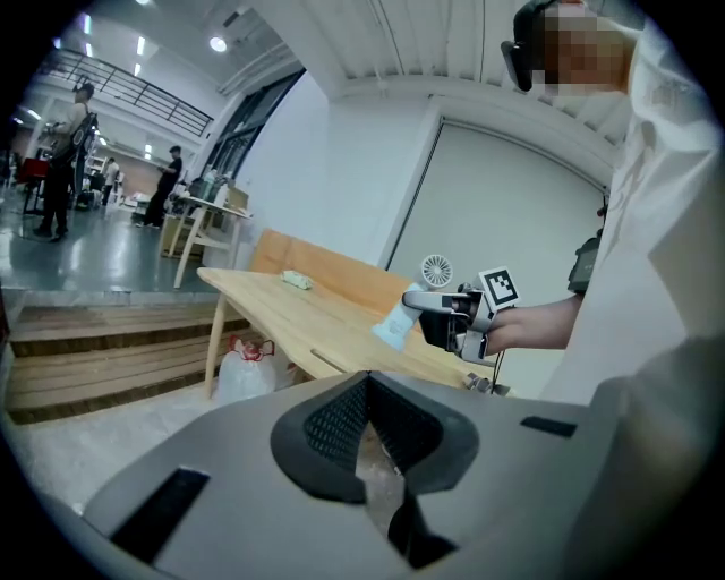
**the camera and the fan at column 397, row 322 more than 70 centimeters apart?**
No.

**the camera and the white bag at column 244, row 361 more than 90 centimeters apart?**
No.

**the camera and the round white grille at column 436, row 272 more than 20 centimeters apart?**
Yes.

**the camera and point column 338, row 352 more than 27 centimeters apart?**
Yes.

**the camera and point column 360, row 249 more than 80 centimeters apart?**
Yes.

